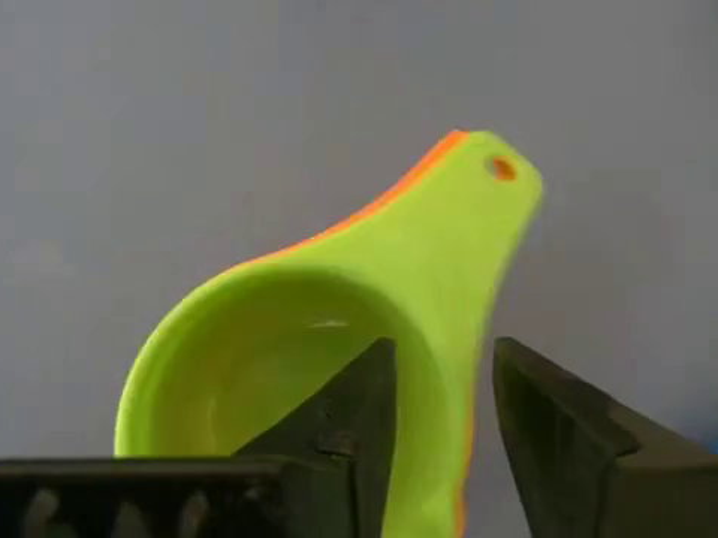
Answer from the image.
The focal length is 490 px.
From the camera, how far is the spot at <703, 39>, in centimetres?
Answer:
19.1 centimetres
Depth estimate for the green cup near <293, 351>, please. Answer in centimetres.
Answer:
13.9 centimetres
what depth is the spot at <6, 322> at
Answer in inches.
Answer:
6.5 inches
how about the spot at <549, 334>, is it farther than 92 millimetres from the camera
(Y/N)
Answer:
Y
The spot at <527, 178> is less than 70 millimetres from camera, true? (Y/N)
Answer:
N
